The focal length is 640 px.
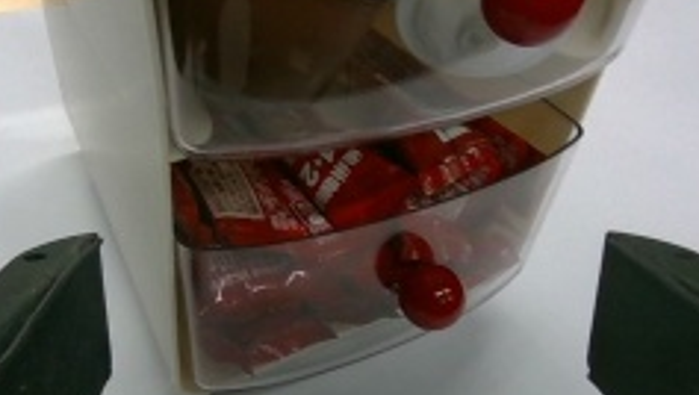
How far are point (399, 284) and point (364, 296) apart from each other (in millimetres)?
16

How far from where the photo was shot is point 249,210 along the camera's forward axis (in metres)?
0.160

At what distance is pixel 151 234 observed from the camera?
15.2 cm

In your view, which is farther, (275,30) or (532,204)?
(532,204)

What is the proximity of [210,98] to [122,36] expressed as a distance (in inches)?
0.90

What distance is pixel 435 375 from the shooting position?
0.216 m

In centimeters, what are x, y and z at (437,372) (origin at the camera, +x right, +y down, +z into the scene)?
(2.9, 5.9, 21.7)

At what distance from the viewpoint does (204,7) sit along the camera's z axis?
0.105 m

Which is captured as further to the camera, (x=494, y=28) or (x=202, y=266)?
(x=202, y=266)

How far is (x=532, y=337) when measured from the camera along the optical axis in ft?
0.766

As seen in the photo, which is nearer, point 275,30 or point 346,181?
point 275,30

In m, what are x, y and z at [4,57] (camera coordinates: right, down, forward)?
(-0.188, -0.076, 0.337)

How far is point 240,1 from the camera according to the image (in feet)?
0.348

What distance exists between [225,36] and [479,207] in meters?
0.097

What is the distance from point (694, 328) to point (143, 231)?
127 millimetres

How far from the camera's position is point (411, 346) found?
0.224 m

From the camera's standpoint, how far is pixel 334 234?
15.7cm

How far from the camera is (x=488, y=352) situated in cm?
22.6

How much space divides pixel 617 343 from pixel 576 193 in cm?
21.9

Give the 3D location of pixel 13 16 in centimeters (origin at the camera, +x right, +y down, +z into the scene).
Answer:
(-20.3, -10.9, 37.4)

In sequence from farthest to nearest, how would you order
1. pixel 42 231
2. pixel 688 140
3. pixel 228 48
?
pixel 688 140 > pixel 42 231 > pixel 228 48

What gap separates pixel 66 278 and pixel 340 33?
2.59 inches

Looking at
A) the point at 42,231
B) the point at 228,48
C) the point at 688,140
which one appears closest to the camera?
the point at 228,48
